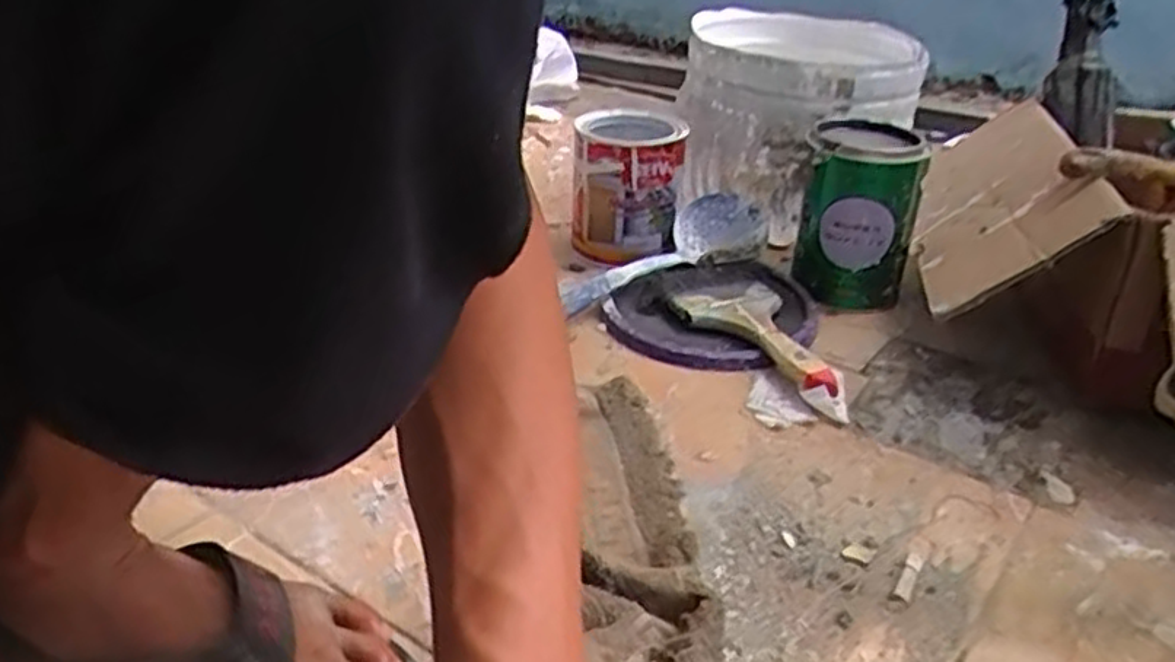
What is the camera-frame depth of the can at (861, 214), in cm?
83.2
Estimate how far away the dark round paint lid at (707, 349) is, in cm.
79.1
